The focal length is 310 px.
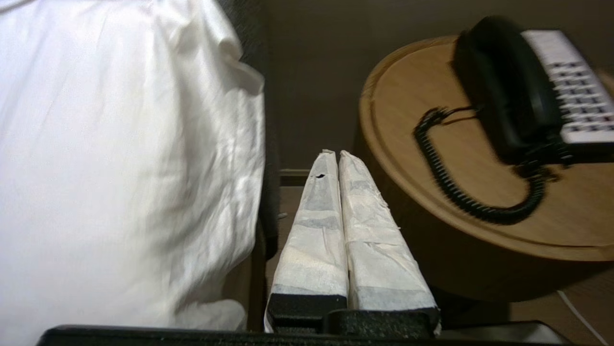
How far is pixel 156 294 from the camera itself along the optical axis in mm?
241

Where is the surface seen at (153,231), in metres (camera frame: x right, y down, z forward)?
(-0.125, 0.044, 0.250)

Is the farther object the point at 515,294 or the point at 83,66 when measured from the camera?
the point at 515,294

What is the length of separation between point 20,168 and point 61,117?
0.162 feet

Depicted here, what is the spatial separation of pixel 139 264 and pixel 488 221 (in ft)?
1.086

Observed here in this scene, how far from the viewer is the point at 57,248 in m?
0.226

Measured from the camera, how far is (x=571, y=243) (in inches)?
12.34

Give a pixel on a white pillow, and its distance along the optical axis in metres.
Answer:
[120, 158], 0.254 metres

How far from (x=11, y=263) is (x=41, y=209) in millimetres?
41

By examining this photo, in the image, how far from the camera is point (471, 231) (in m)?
0.314

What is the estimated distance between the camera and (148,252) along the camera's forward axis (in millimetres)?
244

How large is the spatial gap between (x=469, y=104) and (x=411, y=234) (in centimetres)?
20.2

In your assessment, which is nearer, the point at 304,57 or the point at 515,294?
the point at 515,294

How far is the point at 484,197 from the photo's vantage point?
0.349m

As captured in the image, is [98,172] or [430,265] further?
[430,265]

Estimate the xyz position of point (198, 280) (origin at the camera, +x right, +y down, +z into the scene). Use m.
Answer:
(-0.097, 0.091, 0.273)

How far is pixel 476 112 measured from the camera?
0.416 metres

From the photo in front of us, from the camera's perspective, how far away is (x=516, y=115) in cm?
36.1
